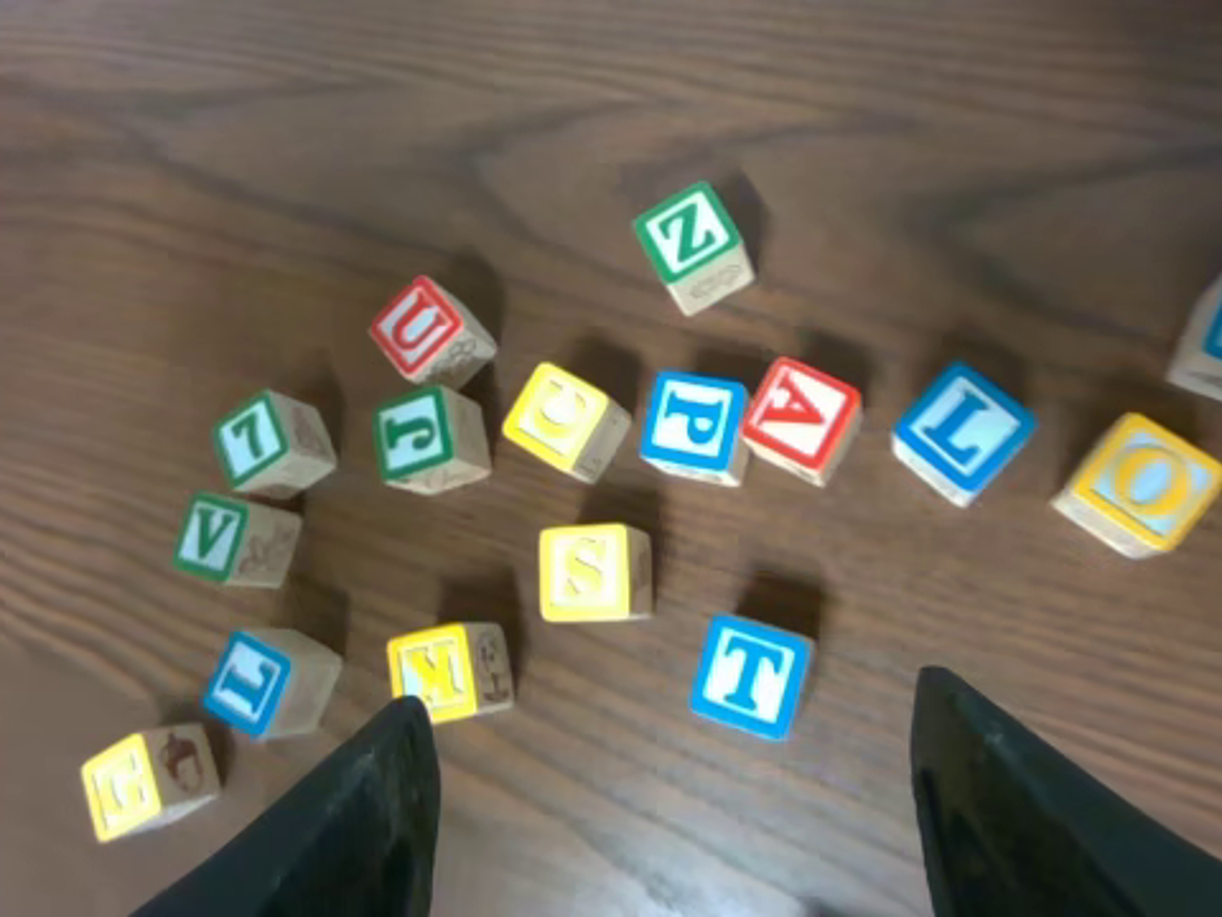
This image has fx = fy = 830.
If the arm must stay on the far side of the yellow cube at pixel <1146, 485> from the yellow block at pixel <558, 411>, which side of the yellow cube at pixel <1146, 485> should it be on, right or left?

right

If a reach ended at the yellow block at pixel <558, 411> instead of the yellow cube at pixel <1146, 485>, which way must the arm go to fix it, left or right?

right

